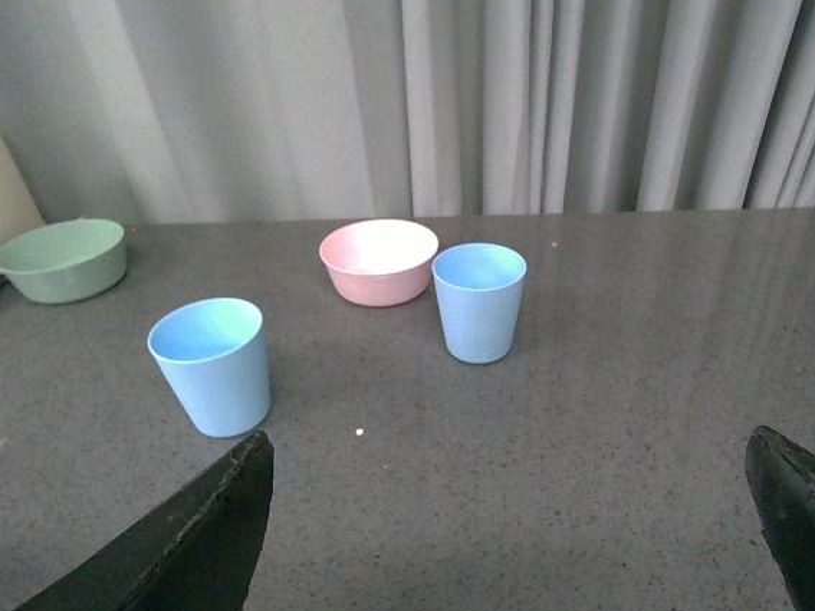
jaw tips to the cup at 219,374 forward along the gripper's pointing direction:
9.3 in
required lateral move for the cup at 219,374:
Left
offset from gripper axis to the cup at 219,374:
Left 6.7 in, down 6.2 in
